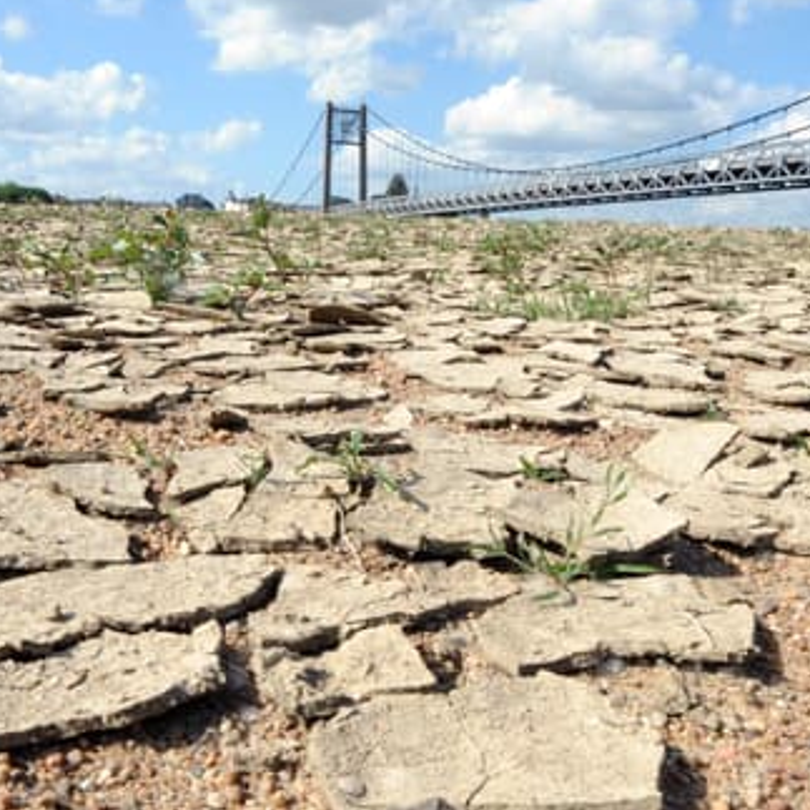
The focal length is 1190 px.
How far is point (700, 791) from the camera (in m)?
0.576
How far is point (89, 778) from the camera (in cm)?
56.7
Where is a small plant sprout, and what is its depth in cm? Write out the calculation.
Position in the image: (570, 545)
Edge pixels: (482, 560), (628, 497)
Apparent size = √((628 − 482)² + (560 − 497)²) = 159 px
Real size ≈ 9.0 cm
Depth = focal length × real size / apparent size = 1190 × 9.0 / 159 = 67.4 cm
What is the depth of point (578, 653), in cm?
62.1
